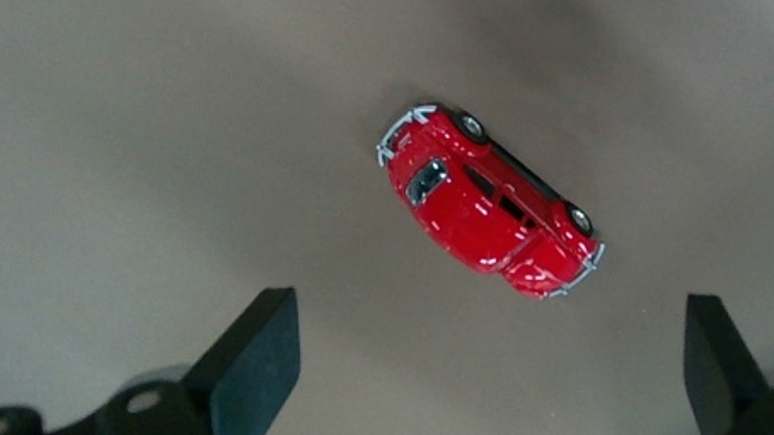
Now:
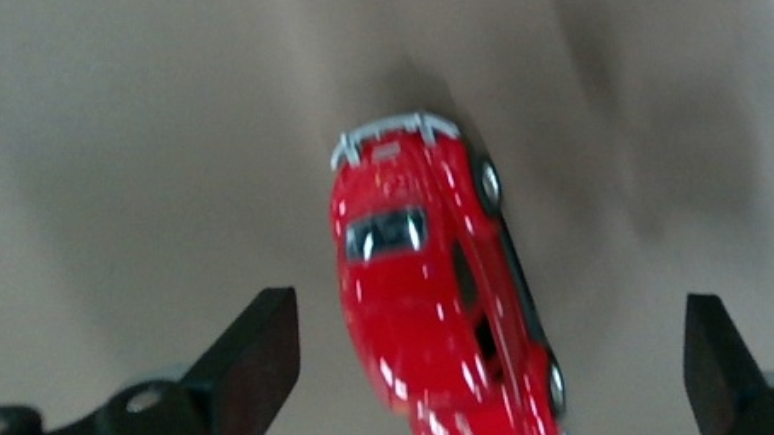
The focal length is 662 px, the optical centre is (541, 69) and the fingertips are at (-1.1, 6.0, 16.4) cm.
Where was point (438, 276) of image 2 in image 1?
[467, 189]
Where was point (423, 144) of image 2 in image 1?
[421, 124]
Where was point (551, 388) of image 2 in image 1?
[577, 222]
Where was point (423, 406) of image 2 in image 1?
[506, 266]
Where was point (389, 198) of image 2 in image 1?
[418, 164]
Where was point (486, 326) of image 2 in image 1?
[507, 201]
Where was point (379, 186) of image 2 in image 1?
[410, 161]
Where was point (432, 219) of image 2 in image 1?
[446, 162]
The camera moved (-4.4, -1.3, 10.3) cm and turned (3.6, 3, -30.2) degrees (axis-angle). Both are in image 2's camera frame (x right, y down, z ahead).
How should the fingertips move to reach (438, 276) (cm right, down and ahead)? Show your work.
In image 1: (467, 189)
Lens distortion: small
With the camera's turn undone = (467, 189) rotated by (-3.6, -3, 30.2) degrees = (370, 168)
Shift in y = 168 - 276 = -108 px
Pixels from centre = 168 - 69 = 99 px
Depth = (focal length * move down - pixels from centre * move ahead) / shift = (662 * (-1.3) - 99 * 10.3) / (-108) = (-860.6 - 1019.7) / (-108) = -1880.3 / (-108) = 17.4 cm
Right of the camera = (x - centre x) * depth / focal length = (438 - 541) * 17.4 / 662 = -2.7 cm
Down from the camera = (y - centre y) * depth / focal length = (276 - 69) * 17.4 / 662 = 5.4 cm
Offset = (right, down, depth) - fingertips = (-2.7, 5.4, 17.4) - (-1.1, 6.0, 16.4) = (-1.6, -0.6, 1.0) cm
Between the fingers? maybe
